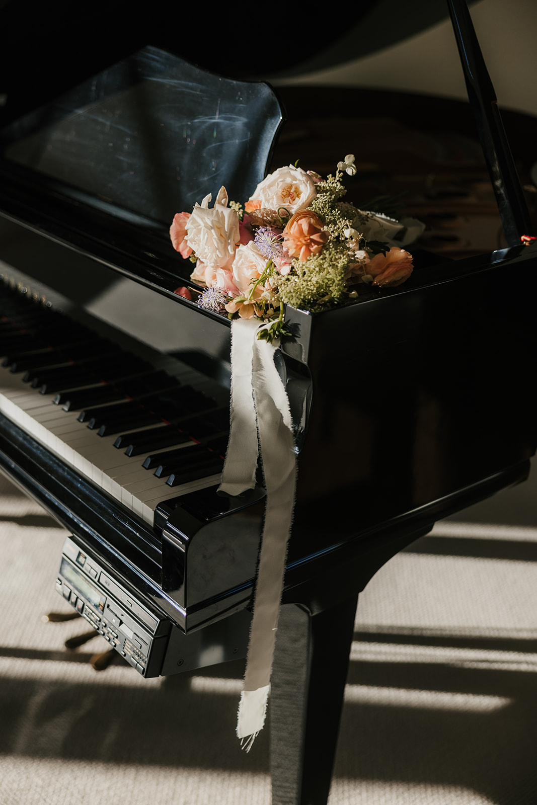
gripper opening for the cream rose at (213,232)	0.06 m
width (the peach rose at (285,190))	0.08 m
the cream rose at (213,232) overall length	0.09 m
